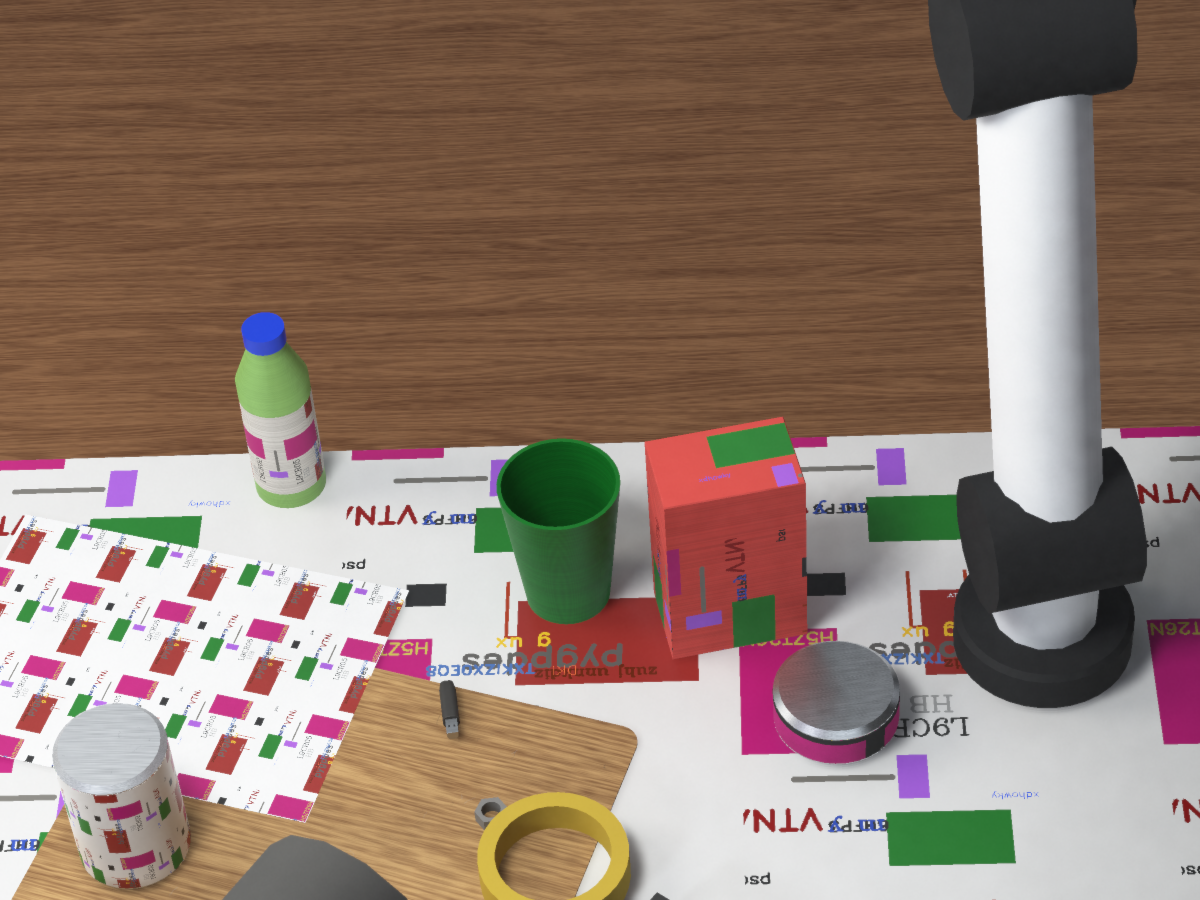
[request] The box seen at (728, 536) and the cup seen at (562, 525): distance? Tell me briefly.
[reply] Just about 0.5 ft.
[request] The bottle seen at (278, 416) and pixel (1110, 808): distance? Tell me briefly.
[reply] Just about 2.1 ft.
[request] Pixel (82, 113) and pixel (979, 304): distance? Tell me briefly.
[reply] Just about 3.4 ft.
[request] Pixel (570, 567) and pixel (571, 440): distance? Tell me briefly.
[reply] Just about 0.3 ft.
